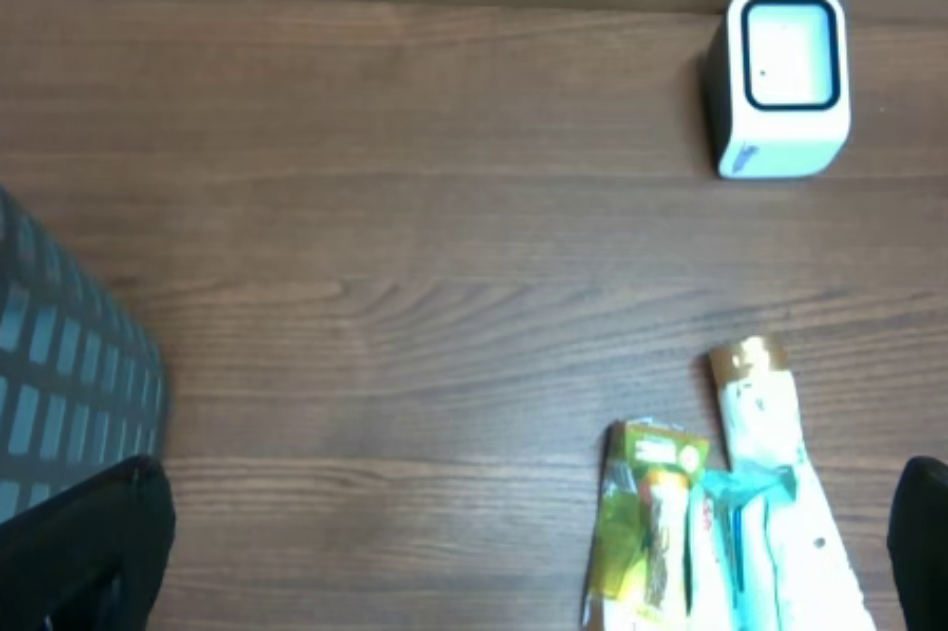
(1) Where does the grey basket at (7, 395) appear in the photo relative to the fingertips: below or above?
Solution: above
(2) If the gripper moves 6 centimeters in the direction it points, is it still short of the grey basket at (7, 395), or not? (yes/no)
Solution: yes
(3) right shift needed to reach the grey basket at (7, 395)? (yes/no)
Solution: no
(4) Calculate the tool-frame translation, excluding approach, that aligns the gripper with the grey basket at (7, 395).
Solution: 19.9 centimeters left; 9.2 centimeters down
